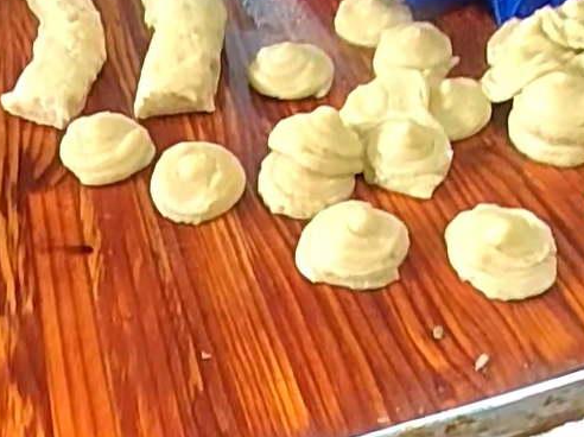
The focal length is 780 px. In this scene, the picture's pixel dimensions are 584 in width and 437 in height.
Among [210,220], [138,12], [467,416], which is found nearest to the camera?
[467,416]

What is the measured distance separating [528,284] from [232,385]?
0.774 feet

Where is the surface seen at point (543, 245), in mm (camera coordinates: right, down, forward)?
(195, 21, 600)

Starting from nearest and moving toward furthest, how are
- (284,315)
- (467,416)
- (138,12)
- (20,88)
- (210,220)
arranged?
1. (467,416)
2. (284,315)
3. (210,220)
4. (20,88)
5. (138,12)

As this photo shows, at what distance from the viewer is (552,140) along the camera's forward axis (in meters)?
0.677

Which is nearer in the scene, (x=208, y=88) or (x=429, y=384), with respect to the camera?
(x=429, y=384)

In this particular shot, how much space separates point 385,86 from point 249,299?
25.4cm

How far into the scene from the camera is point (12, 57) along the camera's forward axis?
90.0 centimetres

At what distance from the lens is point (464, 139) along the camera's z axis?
72.1cm

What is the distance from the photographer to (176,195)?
661 millimetres

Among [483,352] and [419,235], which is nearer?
[483,352]

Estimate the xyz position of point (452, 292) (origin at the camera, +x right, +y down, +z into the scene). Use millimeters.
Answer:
(124, 57, 597)

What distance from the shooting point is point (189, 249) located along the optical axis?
63.9cm

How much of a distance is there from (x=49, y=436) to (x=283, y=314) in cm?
18.4

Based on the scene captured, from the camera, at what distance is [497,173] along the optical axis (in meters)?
0.689

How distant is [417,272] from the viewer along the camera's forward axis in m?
0.614

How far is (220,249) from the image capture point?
64.7 centimetres

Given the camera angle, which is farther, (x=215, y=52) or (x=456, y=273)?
(x=215, y=52)

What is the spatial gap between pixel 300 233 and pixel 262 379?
14.3 centimetres

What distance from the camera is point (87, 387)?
561mm

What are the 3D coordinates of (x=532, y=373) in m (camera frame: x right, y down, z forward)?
(0.166, 0.107, 0.535)

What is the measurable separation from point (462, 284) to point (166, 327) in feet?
0.754

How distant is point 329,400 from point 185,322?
131 mm
